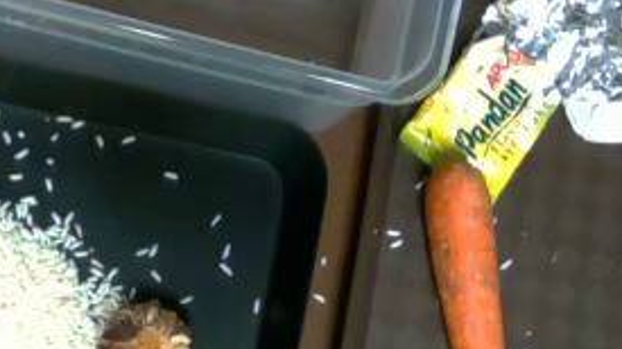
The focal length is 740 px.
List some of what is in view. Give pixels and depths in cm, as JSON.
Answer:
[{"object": "orange carrot", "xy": [467, 300], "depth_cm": 33.3}, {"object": "black tray", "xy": [295, 327], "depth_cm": 31.1}, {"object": "yellow-green wrapper", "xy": [485, 121], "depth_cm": 36.2}]

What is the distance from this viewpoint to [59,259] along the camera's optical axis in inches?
12.34

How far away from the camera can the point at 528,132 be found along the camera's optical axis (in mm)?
368

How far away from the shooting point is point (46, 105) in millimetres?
321

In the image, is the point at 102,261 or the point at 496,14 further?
the point at 496,14

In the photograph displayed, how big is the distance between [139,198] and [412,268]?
5.15 inches

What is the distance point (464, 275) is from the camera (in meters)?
0.333

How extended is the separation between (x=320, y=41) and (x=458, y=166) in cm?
8.9

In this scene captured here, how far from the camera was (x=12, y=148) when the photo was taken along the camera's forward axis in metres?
0.317

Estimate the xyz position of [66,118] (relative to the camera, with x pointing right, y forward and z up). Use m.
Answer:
(-0.112, 0.325, 0.026)

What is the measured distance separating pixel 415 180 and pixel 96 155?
15.0 cm

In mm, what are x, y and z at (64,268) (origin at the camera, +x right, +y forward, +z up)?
(-109, 313, -42)

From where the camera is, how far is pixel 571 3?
36.2 centimetres

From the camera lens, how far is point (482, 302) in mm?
334

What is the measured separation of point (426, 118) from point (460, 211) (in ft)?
0.163

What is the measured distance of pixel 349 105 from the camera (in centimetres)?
28.2

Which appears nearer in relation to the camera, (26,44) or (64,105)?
(26,44)

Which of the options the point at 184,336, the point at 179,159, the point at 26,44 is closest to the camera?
the point at 26,44
